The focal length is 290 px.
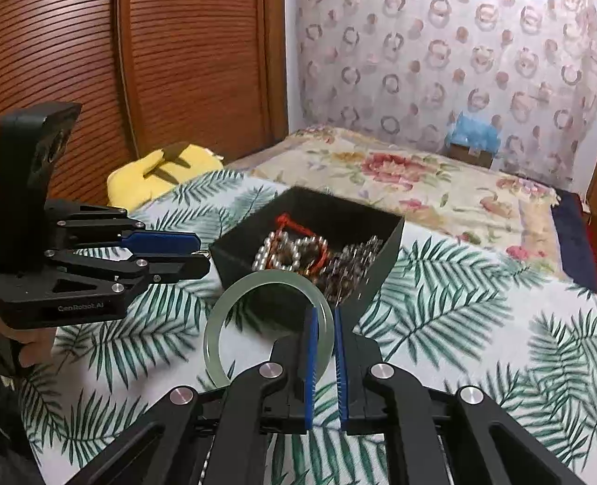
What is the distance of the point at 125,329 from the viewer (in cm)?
23.9

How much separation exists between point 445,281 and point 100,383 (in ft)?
1.130

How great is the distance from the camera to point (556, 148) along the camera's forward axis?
1.262 m

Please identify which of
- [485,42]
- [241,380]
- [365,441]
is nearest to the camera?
[241,380]

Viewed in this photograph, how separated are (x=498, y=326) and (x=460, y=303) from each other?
4.4 centimetres

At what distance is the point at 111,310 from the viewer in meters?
0.121

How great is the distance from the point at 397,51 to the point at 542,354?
2.075m

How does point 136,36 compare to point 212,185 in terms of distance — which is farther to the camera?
point 136,36

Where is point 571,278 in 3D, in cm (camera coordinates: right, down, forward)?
(78.7, 10.6, 54.9)

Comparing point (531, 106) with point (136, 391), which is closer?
point (136, 391)

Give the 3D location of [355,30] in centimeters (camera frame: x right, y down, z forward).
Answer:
(37.6, -155.0, 164.6)

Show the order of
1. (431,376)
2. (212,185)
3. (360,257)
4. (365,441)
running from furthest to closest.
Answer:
(212,185), (360,257), (431,376), (365,441)

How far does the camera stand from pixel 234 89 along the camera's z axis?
1.123 m

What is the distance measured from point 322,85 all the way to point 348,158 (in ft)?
3.942

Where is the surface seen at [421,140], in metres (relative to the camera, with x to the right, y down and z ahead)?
(0.891, -0.754, 1.880)

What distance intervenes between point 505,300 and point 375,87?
80.53 inches

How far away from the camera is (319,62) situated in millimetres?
1943

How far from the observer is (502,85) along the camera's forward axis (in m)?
1.330

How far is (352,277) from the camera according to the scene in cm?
24.7

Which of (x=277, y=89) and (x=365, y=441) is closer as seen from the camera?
(x=365, y=441)

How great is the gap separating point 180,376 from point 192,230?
0.209m

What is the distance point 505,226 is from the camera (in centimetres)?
77.7

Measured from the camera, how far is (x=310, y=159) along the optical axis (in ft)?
3.912
